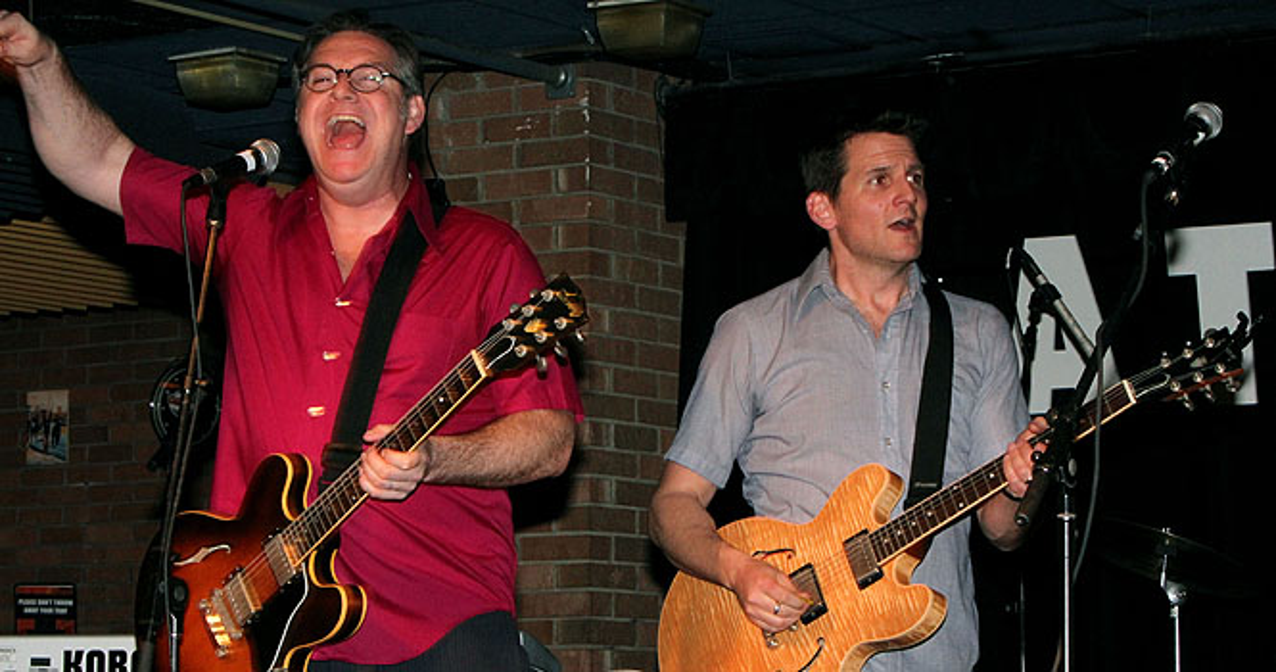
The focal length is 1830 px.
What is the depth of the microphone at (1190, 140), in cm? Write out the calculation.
Opposite edges: (1213, 102), (1163, 176)
Actual size across the view ≈ 17.9 cm
Apparent size = √((1213 - 1163)² + (176 - 102)²) = 89 px
Distance from the camera = focal length · actual size / apparent size = 1830 · 17.9 / 89 = 368.1 cm
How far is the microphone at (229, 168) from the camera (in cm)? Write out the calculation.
Opposite edges: (193, 185), (276, 142)
Actual size across the view ≈ 19.2 cm
Apparent size = √((276 - 193)² + (185 - 142)²) = 93 px
Distance from the camera = focal length · actual size / apparent size = 1830 · 19.2 / 93 = 377.8 cm
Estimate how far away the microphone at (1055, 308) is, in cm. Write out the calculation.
Opposite edges: (1012, 248), (1084, 360)
Actual size across the view ≈ 36.7 cm
Apparent size = √((1084 - 1012)² + (360 - 248)²) = 133 px
Distance from the camera = focal length · actual size / apparent size = 1830 · 36.7 / 133 = 505.0 cm
